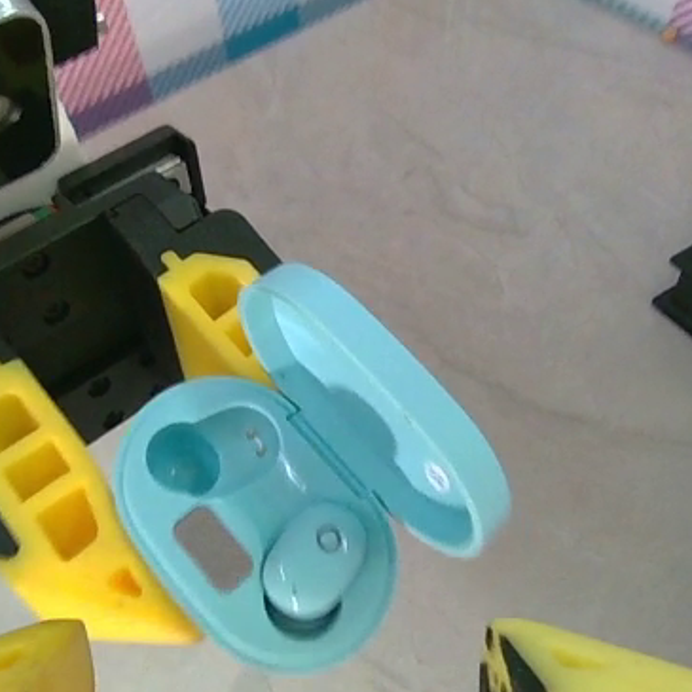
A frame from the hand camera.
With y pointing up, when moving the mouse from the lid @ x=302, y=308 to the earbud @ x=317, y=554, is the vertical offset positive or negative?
negative
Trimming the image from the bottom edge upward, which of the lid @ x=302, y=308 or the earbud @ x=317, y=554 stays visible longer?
the lid
